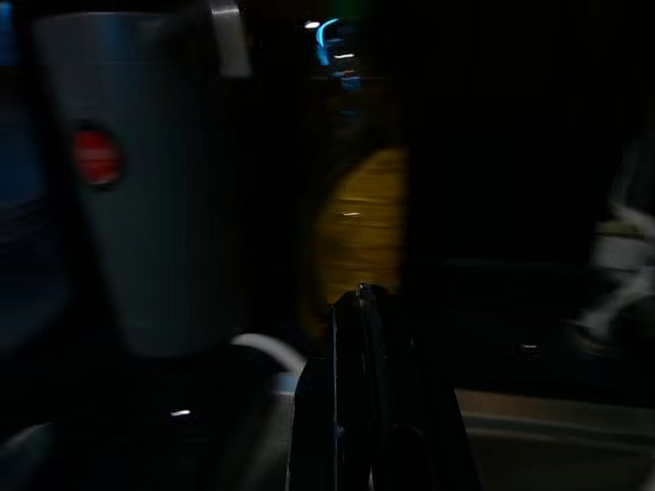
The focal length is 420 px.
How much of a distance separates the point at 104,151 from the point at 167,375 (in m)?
0.160

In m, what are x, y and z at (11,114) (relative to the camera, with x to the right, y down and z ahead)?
(-0.254, -0.099, 0.329)

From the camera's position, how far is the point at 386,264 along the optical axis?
1.048 feet

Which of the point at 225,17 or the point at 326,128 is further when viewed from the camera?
the point at 326,128

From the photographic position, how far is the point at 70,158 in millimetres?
271

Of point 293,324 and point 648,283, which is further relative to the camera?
point 293,324

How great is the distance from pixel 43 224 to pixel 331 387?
14.20 inches

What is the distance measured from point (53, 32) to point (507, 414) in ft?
1.256

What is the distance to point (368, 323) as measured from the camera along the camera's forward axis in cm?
8.6

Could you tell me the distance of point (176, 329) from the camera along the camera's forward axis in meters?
0.301

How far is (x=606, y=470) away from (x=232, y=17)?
1.146 ft

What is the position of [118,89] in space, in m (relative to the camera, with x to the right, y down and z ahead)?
(-0.123, -0.087, 0.241)

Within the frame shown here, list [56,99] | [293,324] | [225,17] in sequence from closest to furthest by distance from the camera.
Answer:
[225,17]
[56,99]
[293,324]

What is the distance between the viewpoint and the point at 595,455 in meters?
0.278

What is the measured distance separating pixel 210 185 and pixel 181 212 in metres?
0.026

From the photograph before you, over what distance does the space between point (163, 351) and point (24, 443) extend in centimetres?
10.5

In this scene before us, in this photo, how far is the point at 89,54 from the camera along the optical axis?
0.237 metres

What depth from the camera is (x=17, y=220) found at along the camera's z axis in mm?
305

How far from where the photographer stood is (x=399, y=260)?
31.8cm

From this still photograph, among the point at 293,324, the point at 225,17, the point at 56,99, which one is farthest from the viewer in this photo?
the point at 293,324

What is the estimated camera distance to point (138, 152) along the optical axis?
25.2 cm

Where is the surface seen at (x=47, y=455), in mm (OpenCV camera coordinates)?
(-143, 111, 208)

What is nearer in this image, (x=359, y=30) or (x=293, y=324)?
(x=359, y=30)
